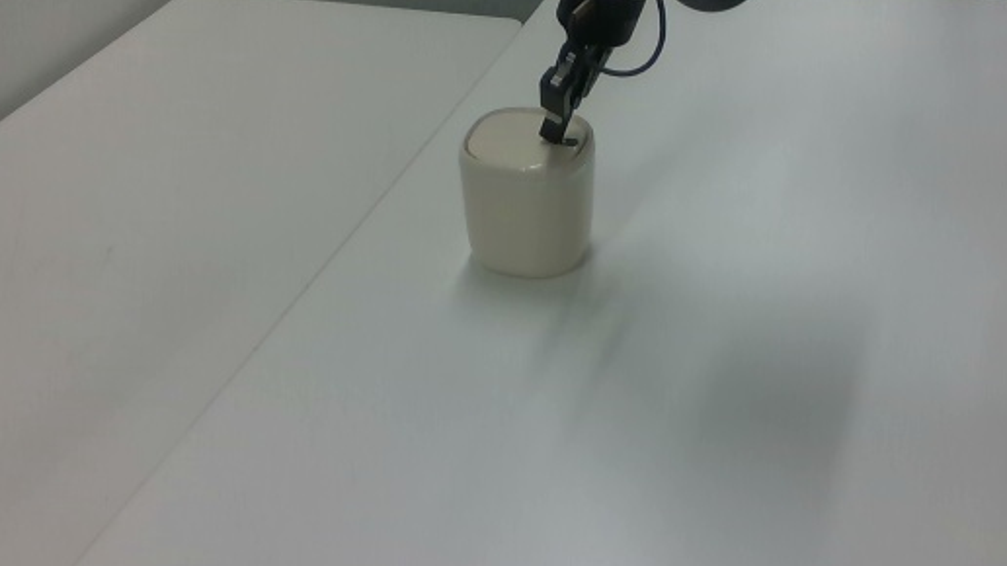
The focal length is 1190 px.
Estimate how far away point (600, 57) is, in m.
1.134
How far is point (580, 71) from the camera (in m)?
1.111
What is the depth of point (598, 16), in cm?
106.7
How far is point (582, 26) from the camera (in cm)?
107.6
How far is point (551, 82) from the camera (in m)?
1.093
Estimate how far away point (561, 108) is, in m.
1.125
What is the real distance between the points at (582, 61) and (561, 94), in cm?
3.7
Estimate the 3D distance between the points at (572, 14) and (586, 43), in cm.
2.9
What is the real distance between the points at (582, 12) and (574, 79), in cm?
6.9
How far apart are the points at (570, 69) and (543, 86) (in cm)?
3.0
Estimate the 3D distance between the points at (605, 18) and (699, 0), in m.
0.148
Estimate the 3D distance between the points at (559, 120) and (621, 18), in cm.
13.2
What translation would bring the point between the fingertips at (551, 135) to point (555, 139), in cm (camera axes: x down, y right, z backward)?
0.5, 0.4, 0.9
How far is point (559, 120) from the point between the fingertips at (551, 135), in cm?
3.3
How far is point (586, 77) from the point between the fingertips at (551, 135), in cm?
9.0
